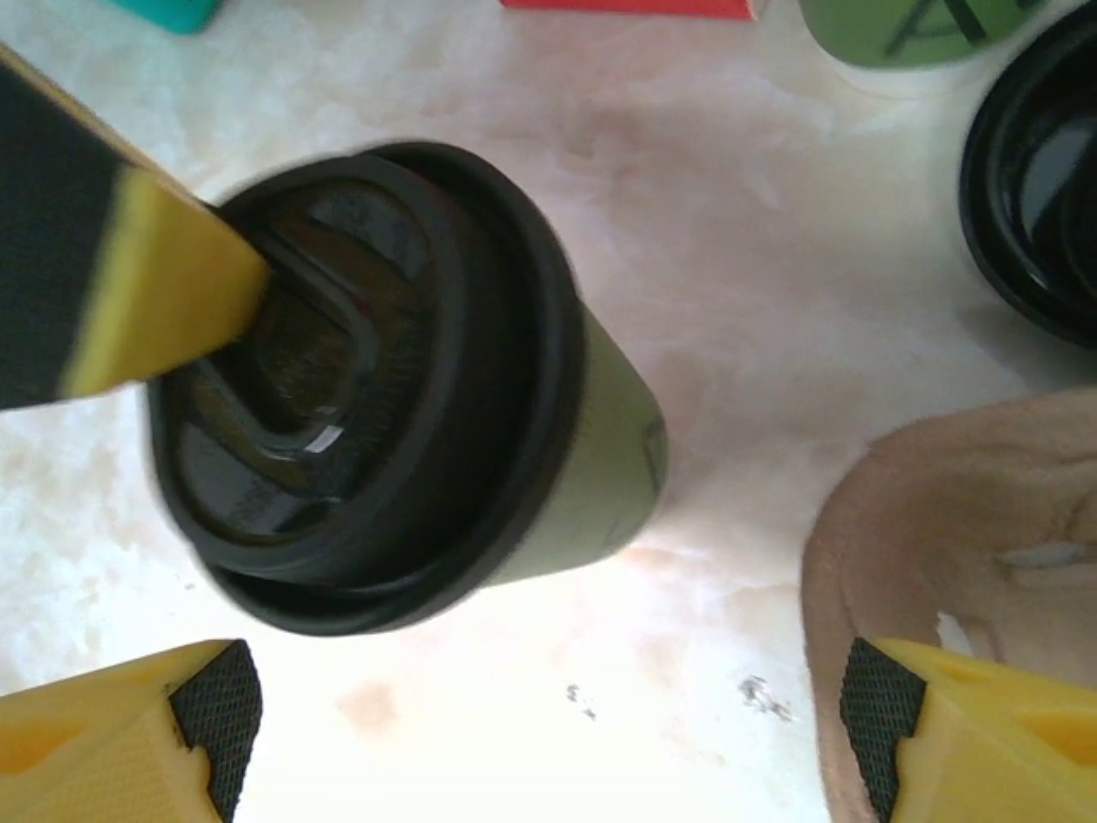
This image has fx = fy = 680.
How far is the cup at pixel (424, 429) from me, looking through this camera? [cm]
Somewhere near 9.5cm.

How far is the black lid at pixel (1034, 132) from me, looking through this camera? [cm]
Somewhere near 16.6cm.

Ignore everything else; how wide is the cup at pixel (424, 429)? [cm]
I'd say 8.2cm.

